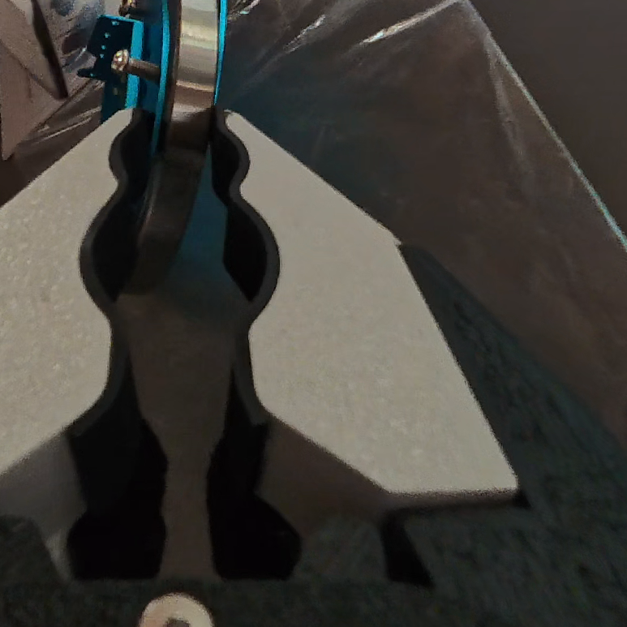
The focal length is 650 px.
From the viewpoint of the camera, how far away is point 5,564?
0.191 feet

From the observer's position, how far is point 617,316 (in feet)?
0.432

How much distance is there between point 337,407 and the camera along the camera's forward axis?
0.077 metres

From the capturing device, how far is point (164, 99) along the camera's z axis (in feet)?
0.413
